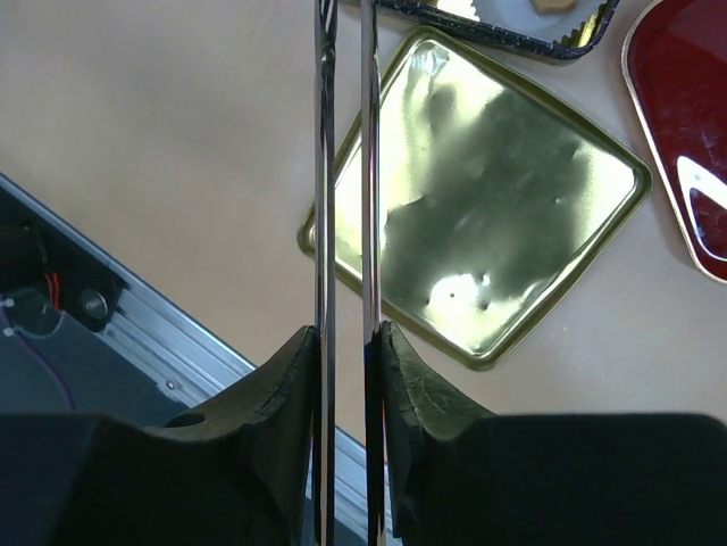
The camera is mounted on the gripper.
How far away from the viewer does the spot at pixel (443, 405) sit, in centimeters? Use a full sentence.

The spot at pixel (443, 405) sits 8.1 cm from the camera.

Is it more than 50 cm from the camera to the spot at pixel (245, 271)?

no

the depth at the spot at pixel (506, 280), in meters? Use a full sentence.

The z-distance from the camera to the spot at pixel (506, 280) is 0.312 m.

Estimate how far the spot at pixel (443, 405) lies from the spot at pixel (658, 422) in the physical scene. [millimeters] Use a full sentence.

In the real scene, the spot at pixel (658, 422) and the spot at pixel (443, 405) are separated by 50 mm, point to point.

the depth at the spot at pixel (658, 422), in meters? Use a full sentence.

The camera sees the spot at pixel (658, 422) at a depth of 0.033 m.

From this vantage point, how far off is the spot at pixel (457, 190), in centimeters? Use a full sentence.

Looking through the camera, the spot at pixel (457, 190) is about 30.2 cm away.

